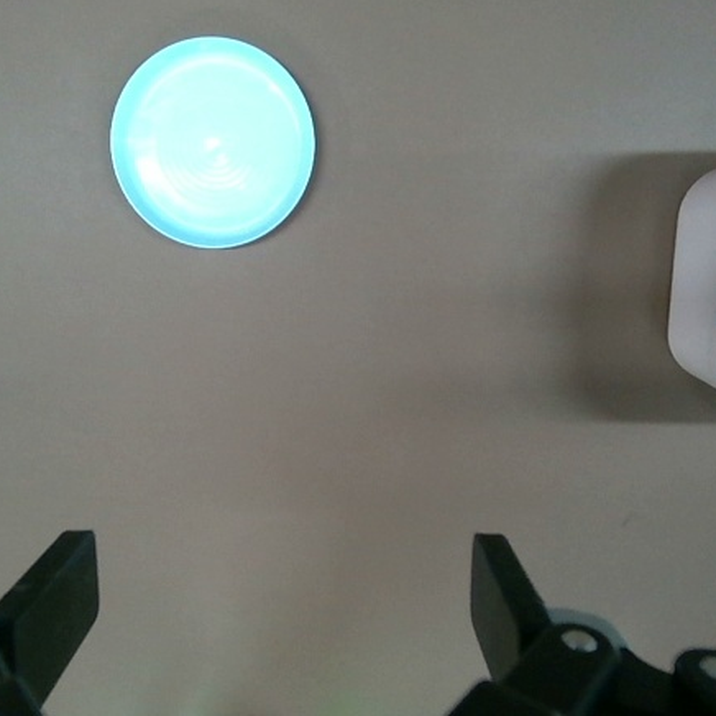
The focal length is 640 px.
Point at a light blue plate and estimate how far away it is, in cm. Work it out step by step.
Position in the image: (211, 125)
Edge pixels: (139, 69), (285, 215)
Apparent span = √((285 − 139)² + (215 − 69)²) = 206 px
True span ≈ 18.3 cm
Depth = focal length × true span ÷ apparent span = 640 × 18.3 ÷ 206 = 56.9 cm
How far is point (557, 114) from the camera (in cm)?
57.8
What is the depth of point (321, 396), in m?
0.625
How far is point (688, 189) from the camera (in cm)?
58.7
